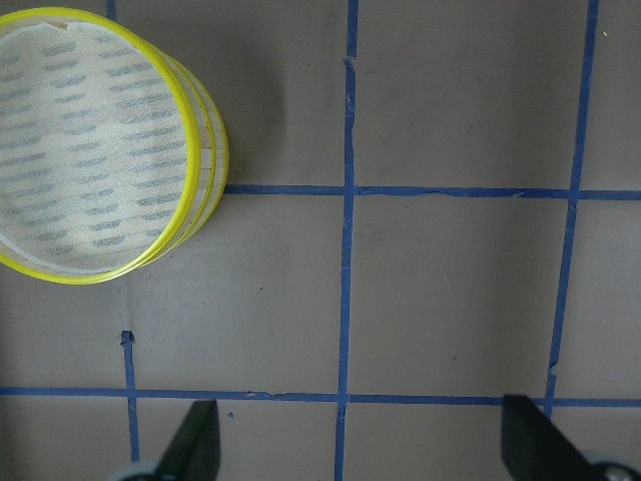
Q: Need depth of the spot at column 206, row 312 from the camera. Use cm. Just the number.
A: 51.6
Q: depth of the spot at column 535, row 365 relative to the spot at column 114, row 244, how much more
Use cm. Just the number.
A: 10.2
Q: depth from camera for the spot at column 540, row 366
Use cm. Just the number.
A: 51.6
